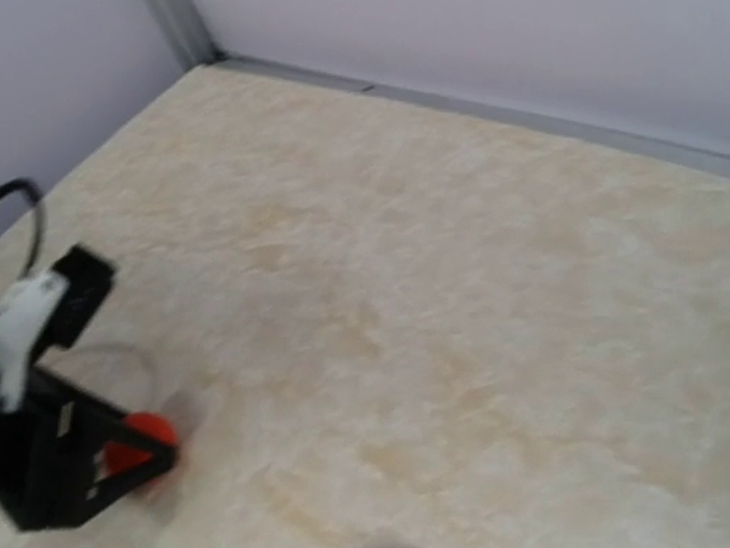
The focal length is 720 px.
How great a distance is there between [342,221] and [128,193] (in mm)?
251

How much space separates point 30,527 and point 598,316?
12.85 inches

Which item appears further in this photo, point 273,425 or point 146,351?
point 146,351

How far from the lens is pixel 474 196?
0.502m

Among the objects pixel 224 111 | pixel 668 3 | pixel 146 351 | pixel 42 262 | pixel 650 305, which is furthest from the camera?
pixel 224 111

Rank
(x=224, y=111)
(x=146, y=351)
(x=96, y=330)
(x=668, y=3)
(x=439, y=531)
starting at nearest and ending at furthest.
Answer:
(x=439, y=531), (x=668, y=3), (x=146, y=351), (x=96, y=330), (x=224, y=111)

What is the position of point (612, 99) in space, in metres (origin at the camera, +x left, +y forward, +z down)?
(-0.184, 0.509, -0.130)

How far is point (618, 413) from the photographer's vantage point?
355mm

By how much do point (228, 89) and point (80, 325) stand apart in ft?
1.441

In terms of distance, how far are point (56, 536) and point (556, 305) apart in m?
0.339

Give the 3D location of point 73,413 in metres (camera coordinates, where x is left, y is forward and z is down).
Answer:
(0.152, 0.356, 0.073)

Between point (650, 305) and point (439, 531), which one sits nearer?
point (439, 531)

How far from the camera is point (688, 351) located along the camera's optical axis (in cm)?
36.4

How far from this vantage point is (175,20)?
2.635ft

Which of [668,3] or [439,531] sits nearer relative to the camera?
[439,531]

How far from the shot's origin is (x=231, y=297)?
1.681 feet

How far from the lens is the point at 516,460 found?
357mm

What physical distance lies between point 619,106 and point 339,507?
350mm

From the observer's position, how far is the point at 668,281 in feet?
1.309

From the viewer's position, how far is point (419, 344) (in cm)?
42.8

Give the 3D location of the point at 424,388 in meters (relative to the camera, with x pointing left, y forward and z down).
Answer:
(-0.034, 0.406, 0.065)

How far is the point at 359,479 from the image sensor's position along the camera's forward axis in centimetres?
37.9

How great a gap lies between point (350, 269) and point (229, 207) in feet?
0.493
